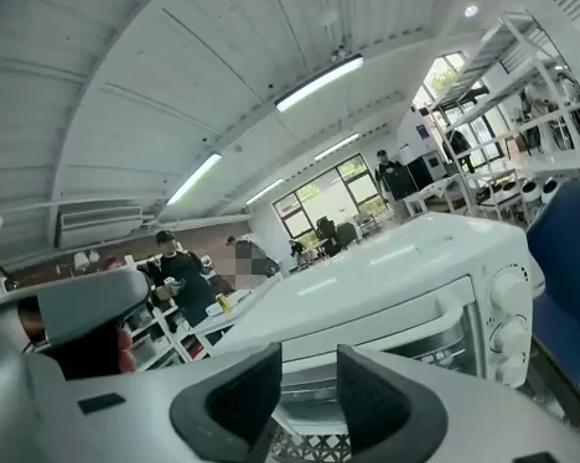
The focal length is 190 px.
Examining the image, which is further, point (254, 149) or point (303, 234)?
point (303, 234)

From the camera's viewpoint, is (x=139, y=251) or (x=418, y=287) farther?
(x=139, y=251)

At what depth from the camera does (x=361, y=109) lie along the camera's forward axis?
365.7cm

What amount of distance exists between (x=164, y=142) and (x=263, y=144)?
1.829 meters

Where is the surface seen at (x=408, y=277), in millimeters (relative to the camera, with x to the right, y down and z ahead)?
(115, 44, 156)

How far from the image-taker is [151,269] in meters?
2.521

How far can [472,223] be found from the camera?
17.6cm

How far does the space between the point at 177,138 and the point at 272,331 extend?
2.864 meters

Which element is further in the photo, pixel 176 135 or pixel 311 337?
pixel 176 135

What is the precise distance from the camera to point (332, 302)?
7.89 inches

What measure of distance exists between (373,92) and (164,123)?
144.42 inches

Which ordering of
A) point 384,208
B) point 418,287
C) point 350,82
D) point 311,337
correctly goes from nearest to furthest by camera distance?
point 418,287 → point 311,337 → point 350,82 → point 384,208

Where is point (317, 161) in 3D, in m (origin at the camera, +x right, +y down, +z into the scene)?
(0.696, -1.819, 4.690)

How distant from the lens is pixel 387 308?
150 mm

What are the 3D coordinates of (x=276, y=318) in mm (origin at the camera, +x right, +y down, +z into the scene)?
(-20, 120, 241)

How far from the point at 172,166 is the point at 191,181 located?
0.438m

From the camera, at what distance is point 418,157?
2.351 m

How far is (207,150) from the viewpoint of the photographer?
9.231ft

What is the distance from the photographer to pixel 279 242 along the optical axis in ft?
16.312

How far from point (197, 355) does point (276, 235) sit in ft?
10.967

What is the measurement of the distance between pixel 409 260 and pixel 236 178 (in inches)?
177.74

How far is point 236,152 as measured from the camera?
3316 millimetres

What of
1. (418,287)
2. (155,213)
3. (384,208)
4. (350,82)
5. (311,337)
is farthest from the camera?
(384,208)
